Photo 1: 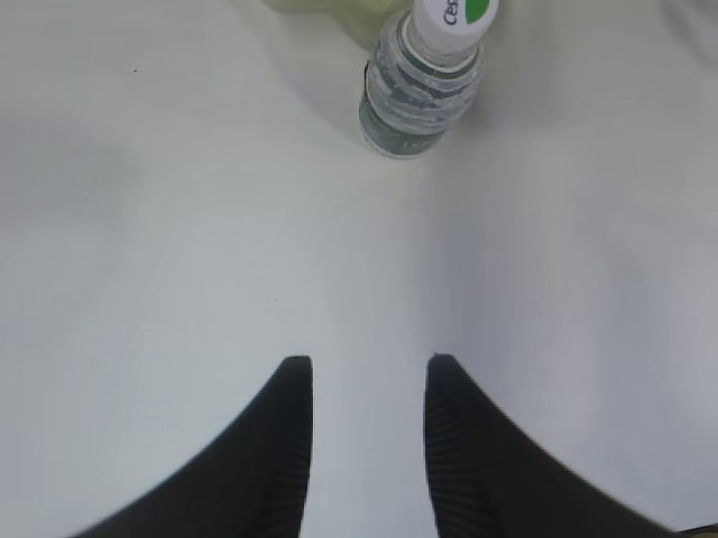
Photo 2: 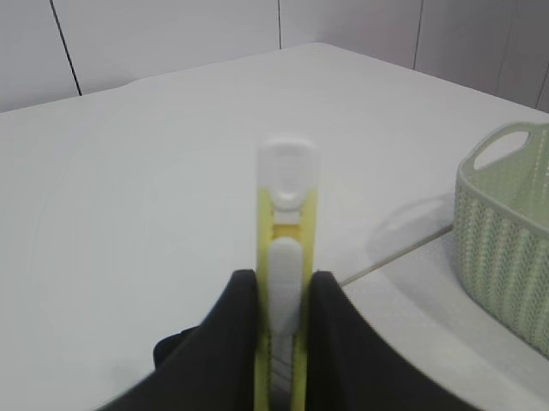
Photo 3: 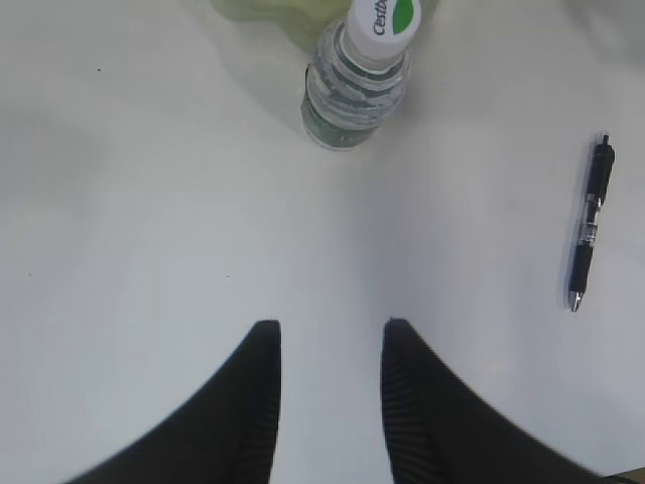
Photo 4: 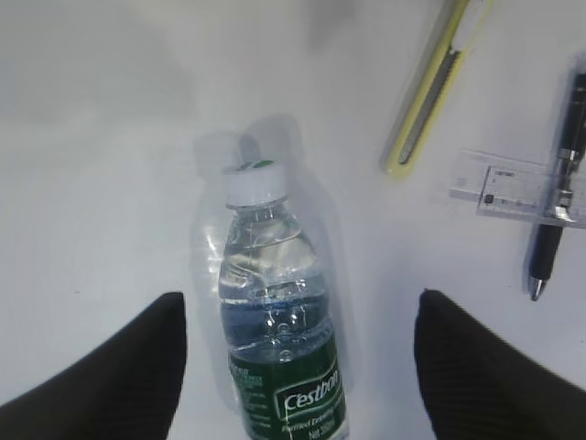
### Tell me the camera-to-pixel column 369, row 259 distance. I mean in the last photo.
Approx. 27.8 cm

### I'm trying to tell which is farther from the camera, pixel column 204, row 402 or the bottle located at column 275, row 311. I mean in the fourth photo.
Pixel column 204, row 402

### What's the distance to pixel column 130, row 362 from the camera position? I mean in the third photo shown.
Approx. 37.6 cm

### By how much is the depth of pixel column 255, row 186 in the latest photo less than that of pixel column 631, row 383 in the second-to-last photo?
19.1 cm

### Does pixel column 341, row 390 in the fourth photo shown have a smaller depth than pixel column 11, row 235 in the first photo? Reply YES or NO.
YES

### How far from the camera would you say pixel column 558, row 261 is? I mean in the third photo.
Approx. 41.0 cm

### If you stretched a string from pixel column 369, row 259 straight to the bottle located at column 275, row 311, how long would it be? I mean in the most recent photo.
Approx. 7.9 cm

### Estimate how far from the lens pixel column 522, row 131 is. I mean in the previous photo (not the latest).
Approx. 41.3 cm

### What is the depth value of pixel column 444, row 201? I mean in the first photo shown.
Approx. 39.5 cm

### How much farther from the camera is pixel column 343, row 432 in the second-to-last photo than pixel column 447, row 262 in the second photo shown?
5.6 cm

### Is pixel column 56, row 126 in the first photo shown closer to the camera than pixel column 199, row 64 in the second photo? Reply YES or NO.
YES

